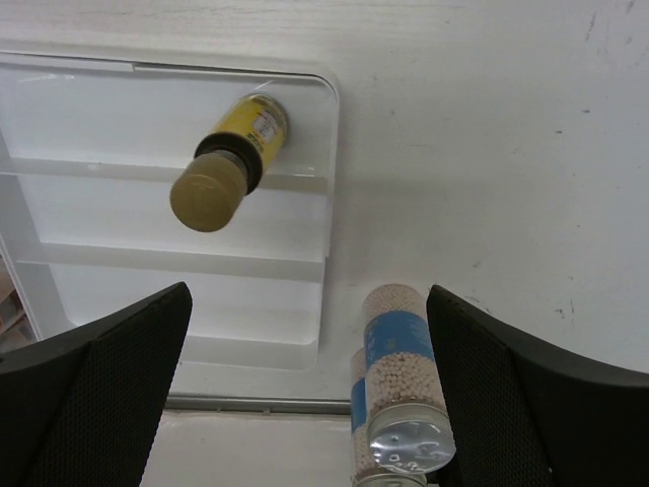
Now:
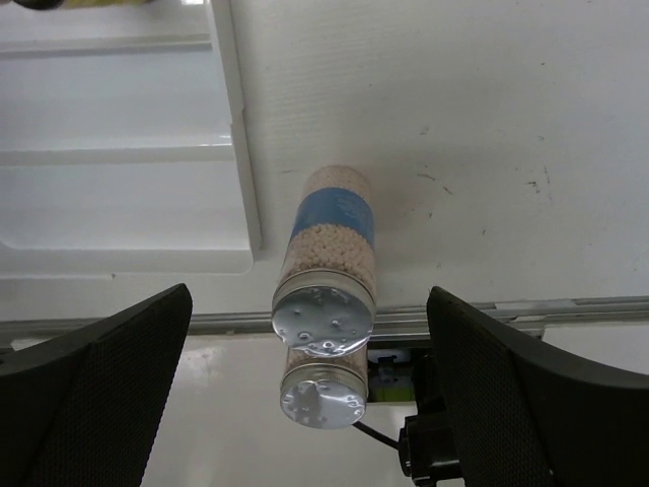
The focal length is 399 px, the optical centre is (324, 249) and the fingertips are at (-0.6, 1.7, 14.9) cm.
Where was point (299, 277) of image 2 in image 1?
[399, 410]
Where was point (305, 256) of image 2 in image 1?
[397, 386]
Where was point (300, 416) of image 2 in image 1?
out of view
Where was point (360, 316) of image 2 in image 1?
[446, 445]
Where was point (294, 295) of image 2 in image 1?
[397, 426]
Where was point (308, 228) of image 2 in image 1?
[391, 355]
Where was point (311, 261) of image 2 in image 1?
[404, 393]
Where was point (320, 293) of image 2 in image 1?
[418, 427]
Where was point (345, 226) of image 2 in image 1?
[423, 356]
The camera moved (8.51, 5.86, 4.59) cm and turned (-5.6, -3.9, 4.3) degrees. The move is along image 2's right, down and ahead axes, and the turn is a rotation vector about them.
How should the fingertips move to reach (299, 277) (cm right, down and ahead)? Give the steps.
Same point in image 1: (399, 410)
Lens distortion: small
Corrected for the turn = (399, 410) rotated by (5.6, 3.9, -4.3) degrees = (435, 362)
Disparity in x = 435 − 299 = 136 px
Pixels from centre = 435 − 324 = 111 px
Depth = (focal length × move right − pixels from centre × move ahead) / disparity = (399 × 8.51 − 111 × 4.59) / 136 = (3395.49 − 509.49) / 136 = 2886 / 136 = 21.2 cm
Right of the camera = (x − centre x) × depth / focal length = (299 − 324) × 21.2 / 399 = -1.3 cm
Down from the camera = (y − centre y) × depth / focal length = (277 − 249) × 21.2 / 399 = 1.5 cm
Offset = (right, down, depth) − fingertips = (-1.3, 1.5, 21.2) − (-0.6, 1.7, 14.9) = (-0.7, -0.2, 6.3) cm
Between the fingers? no
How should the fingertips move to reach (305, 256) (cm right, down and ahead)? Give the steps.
Same point in image 1: (397, 386)
Lens distortion: small
Corrected for the turn = (397, 386) rotated by (5.6, 3.9, -4.3) degrees = (432, 339)
Disparity in x = 432 − 305 = 127 px
Pixels from centre = 432 − 324 = 108 px
Depth = (focal length × move right − pixels from centre × move ahead) / disparity = (399 × 8.51 − 108 × 4.59) / 127 = (3395.49 − 495.72) / 127 = 2899.77 / 127 = 22.8 cm
Right of the camera = (x − centre x) × depth / focal length = (305 − 324) × 22.8 / 399 = -1.1 cm
Down from the camera = (y − centre y) × depth / focal length = (256 − 249) × 22.8 / 399 = 0.4 cm
Offset = (right, down, depth) − fingertips = (-1.1, 0.4, 22.8) − (-0.6, 1.7, 14.9) = (-0.5, -1.3, 7.9) cm
Between the fingers? no
